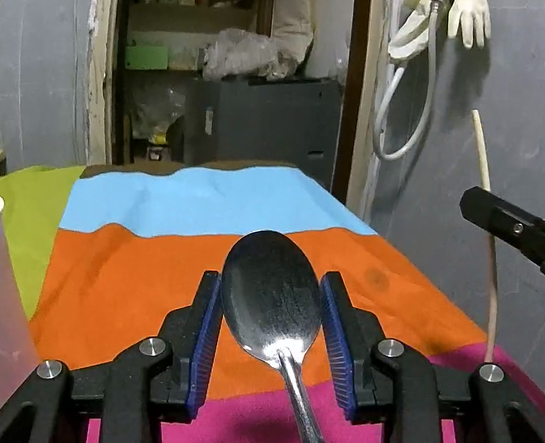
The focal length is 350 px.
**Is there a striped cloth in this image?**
yes

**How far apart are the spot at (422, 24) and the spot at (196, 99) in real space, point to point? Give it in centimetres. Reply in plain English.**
Straight-line distance, the spot at (422, 24) to the spot at (196, 99): 91.6 cm.

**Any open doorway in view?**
yes

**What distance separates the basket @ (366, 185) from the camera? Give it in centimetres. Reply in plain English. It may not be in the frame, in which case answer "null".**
null

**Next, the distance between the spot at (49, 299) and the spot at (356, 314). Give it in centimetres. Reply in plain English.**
Measured in 3D, the distance from the spot at (49, 299) to the spot at (356, 314) is 24.0 cm.

